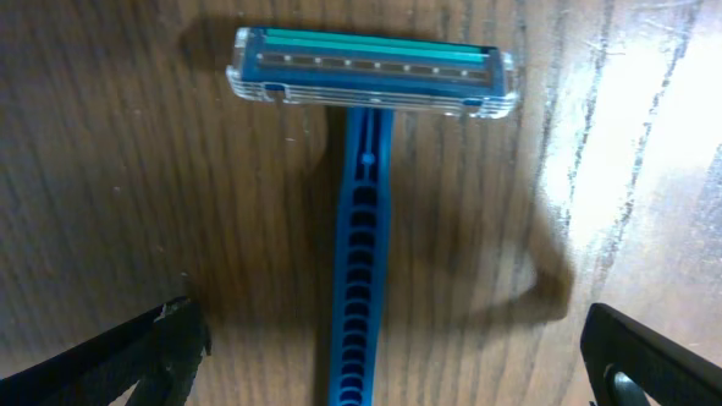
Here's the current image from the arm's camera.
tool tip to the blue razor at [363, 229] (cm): 3
